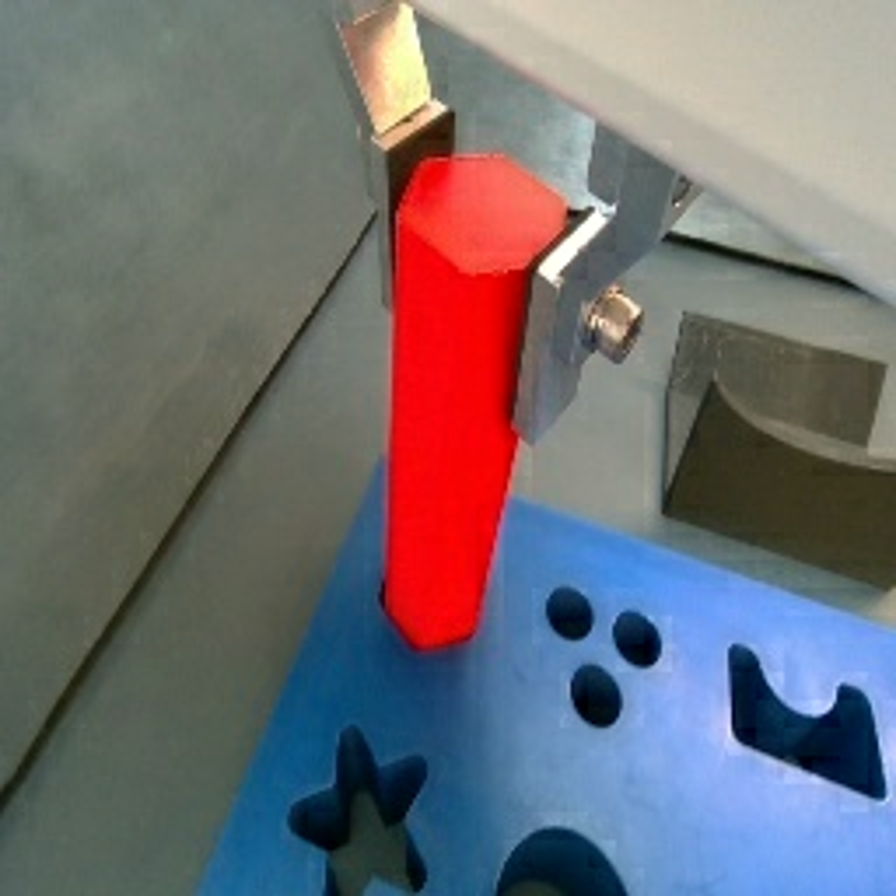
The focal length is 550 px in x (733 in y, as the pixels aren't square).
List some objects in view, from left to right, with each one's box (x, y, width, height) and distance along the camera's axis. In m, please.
1. blue shape sorter board: [203, 472, 693, 424], 0.195 m
2. gray curved block: [665, 315, 231, 273], 0.264 m

